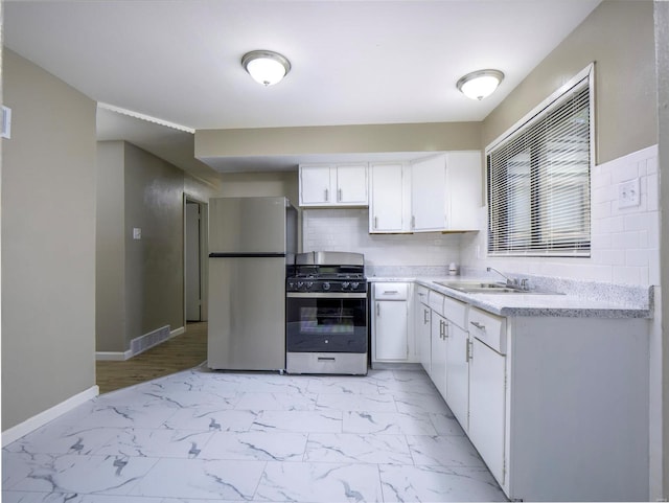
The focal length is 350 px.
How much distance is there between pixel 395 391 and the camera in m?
2.82

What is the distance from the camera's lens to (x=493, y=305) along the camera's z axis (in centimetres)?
160

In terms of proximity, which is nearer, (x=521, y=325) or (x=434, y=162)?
(x=521, y=325)

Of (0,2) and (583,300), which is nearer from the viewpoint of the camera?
(0,2)

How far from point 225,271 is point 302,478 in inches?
78.6

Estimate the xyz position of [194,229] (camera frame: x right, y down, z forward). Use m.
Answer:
(-2.30, -0.36, 5.71)

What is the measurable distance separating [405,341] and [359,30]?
2524mm

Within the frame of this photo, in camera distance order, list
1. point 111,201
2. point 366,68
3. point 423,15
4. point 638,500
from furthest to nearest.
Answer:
point 111,201 > point 366,68 > point 423,15 > point 638,500

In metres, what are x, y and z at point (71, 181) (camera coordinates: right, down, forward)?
(-1.93, -0.51, 2.55)

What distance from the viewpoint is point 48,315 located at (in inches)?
92.5

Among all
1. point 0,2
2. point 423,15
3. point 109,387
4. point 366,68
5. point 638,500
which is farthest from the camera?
point 109,387

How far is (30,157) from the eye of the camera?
224 cm

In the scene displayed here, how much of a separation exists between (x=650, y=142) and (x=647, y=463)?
1351 mm

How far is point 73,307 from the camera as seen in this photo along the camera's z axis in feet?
8.41

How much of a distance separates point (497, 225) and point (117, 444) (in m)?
3.15

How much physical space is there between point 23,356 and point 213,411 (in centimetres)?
123

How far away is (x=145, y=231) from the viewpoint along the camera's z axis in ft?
13.6

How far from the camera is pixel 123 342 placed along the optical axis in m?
3.72

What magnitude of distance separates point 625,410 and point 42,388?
328 centimetres

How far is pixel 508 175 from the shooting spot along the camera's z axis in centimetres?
278

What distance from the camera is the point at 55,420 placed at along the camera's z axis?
2.36m

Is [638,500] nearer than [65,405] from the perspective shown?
Yes

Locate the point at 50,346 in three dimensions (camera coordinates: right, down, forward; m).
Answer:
(-1.93, 0.65, 2.36)
